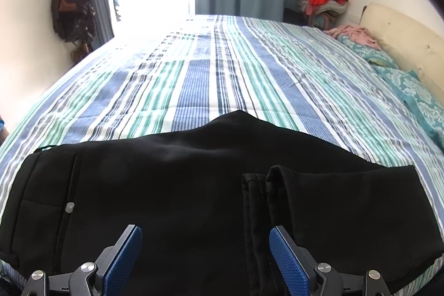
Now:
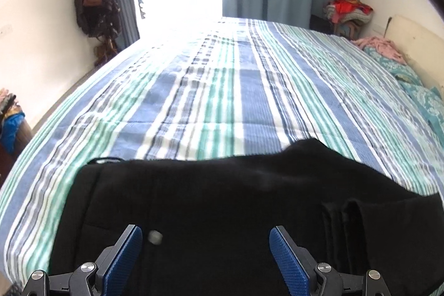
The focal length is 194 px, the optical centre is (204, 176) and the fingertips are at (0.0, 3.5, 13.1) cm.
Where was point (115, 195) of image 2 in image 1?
[46, 174]
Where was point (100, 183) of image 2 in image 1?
[37, 166]
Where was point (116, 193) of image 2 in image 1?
[47, 172]
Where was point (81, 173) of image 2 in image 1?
[26, 159]
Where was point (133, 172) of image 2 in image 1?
[61, 154]
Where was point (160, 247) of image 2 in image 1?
[71, 216]
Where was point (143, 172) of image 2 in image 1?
[68, 153]
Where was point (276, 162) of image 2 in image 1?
[194, 136]
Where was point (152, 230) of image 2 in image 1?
[69, 202]
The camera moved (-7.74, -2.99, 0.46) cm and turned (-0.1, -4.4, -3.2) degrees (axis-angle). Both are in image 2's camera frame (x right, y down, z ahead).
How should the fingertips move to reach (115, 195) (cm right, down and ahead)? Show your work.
Same point in image 1: (46, 174)
Lens distortion: too large to triangulate
Depth by eye ≈ 16.9 cm
Right of the camera ≈ -8.4 cm
Down from the camera ≈ 1.8 cm
From the fingertips = (right, down, depth) - fingertips = (-8.4, 1.8, 16.9) - (0.0, 3.5, 13.1) = (-8.4, -1.7, 3.8) cm
If I closed now, would that point be between the fingertips? no
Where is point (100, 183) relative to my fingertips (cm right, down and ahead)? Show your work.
Same point in image 1: (37, 166)
Lens distortion: too large to triangulate
Depth by eye ≈ 17.4 cm
Right of the camera ≈ -10.4 cm
Down from the camera ≈ 0.7 cm
From the fingertips = (right, down, depth) - fingertips = (-10.4, 0.7, 17.4) - (0.0, 3.5, 13.1) = (-10.4, -2.8, 4.3) cm
If I closed now, would that point be between the fingertips? no
